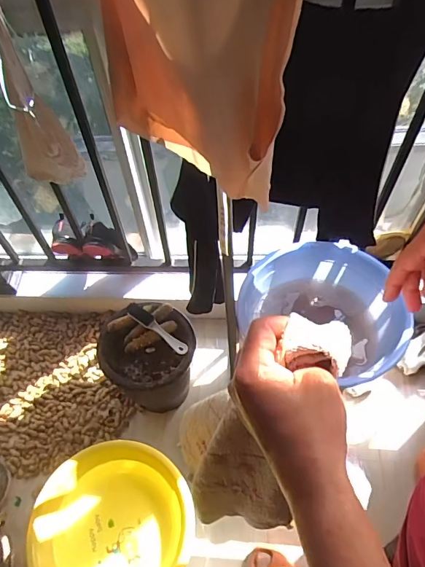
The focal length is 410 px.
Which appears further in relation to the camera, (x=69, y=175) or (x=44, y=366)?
(x=44, y=366)

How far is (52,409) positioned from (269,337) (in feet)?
4.02

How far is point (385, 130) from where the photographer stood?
2.902 ft

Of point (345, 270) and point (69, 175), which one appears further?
point (345, 270)

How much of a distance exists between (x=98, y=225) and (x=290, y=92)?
28.09 inches

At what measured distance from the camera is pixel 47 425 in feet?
4.16

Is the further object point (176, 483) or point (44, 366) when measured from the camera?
point (44, 366)

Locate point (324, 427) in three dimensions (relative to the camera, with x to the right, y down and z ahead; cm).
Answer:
(6.5, 8.4, 23.8)

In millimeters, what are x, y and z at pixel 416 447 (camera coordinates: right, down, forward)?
(594, 478, 1197)

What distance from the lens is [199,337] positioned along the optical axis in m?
1.41

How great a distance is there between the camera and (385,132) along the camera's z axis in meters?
0.89

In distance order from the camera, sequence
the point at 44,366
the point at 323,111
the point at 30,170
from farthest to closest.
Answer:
the point at 44,366 → the point at 30,170 → the point at 323,111

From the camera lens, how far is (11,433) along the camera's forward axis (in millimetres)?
1255

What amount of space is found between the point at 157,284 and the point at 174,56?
105.3 cm

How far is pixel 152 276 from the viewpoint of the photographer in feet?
4.82

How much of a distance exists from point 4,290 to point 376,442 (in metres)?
1.34

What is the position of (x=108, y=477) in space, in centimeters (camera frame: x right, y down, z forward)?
(-25.1, 47.1, 96.0)

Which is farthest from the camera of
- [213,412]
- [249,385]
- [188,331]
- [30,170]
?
[188,331]

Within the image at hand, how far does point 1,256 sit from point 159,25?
1.16 metres

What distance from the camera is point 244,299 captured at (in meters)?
1.11

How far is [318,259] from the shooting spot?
3.797ft

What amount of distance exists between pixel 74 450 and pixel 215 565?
1.715 feet

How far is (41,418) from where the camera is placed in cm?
128.3
